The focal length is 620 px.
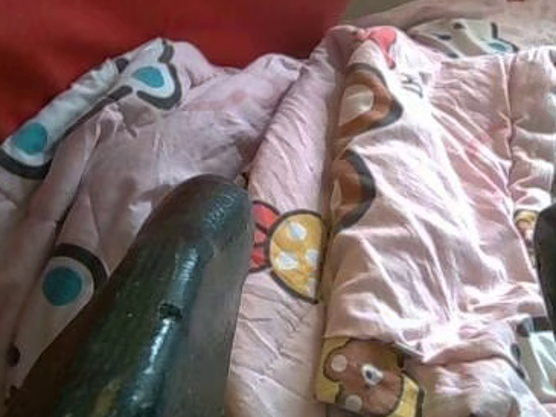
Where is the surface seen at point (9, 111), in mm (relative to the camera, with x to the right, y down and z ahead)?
(-187, -69, 453)

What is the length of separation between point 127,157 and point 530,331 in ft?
1.024

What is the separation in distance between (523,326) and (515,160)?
0.228 m

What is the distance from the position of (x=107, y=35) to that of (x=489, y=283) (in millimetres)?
360

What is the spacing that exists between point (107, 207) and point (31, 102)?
0.098 metres

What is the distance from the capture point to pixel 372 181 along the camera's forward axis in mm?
439

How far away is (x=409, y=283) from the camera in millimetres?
402

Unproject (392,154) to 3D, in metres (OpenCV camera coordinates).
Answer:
(0.087, -0.041, 0.462)

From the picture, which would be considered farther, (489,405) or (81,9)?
(81,9)

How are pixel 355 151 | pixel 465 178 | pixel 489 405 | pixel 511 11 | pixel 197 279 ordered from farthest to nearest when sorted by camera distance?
pixel 511 11 > pixel 465 178 > pixel 355 151 > pixel 489 405 > pixel 197 279

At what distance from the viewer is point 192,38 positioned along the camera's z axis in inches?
24.62

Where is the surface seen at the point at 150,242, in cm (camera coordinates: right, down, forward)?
(-1.6, 0.4, 8.2)

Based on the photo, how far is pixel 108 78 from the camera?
0.520 metres

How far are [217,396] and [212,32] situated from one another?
595 mm

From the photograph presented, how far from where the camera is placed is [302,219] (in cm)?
43.0

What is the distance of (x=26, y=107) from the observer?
1.544 ft

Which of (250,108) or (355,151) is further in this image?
(250,108)

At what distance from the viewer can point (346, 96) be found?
0.512 metres

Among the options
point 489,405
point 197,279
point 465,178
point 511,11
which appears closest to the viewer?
point 197,279

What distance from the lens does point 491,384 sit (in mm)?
347

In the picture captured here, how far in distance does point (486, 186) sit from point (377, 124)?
122mm

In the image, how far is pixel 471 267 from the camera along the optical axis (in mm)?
440

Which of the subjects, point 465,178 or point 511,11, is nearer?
point 465,178
